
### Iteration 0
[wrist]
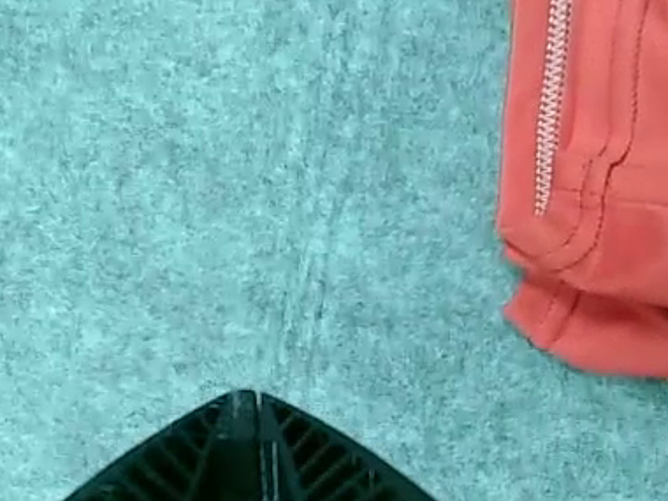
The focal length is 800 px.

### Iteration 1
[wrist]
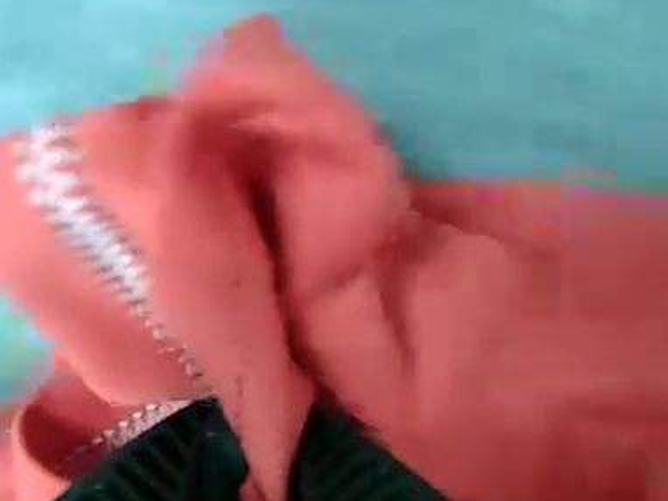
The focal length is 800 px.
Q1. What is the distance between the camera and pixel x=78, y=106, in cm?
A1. The scene depth at pixel x=78, y=106 is 15.3 cm.

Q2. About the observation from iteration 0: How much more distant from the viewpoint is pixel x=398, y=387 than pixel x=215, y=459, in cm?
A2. The camera's distance to pixel x=398, y=387 is greater than its distance to pixel x=215, y=459 by 13.9 cm.

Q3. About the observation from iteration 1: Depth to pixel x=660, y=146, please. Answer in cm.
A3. The estimated depth of pixel x=660, y=146 from the camera is 16.2 cm.

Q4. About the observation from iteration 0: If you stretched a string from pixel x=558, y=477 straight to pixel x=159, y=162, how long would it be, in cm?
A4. Pixel x=558, y=477 and pixel x=159, y=162 are 16.3 cm apart.

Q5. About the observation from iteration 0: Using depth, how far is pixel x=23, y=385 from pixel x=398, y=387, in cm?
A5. The real-world distance between pixel x=23, y=385 and pixel x=398, y=387 is approximately 12.9 cm.

